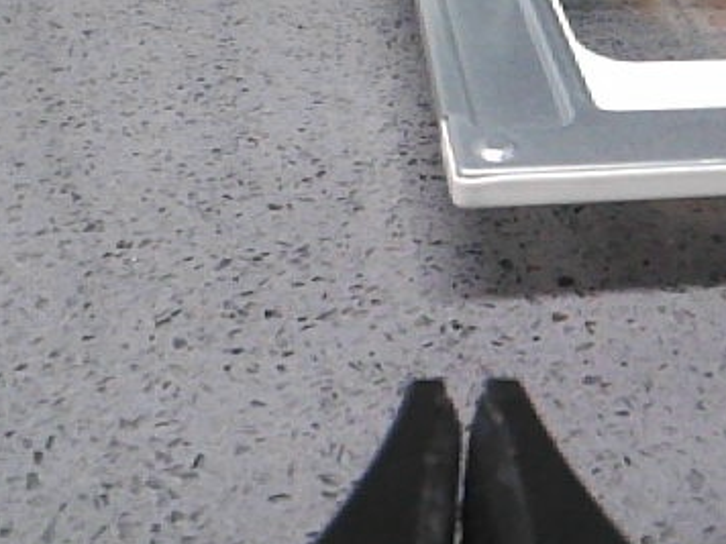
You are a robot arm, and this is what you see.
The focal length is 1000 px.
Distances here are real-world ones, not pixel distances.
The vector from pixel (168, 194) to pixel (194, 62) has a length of 2.4 inches.
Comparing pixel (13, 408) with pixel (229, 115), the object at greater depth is pixel (229, 115).
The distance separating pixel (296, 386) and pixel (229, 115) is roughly 3.7 inches.
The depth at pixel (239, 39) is 11.3 inches.
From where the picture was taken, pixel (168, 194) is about 9.1 inches away.
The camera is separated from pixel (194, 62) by 10.9 inches.
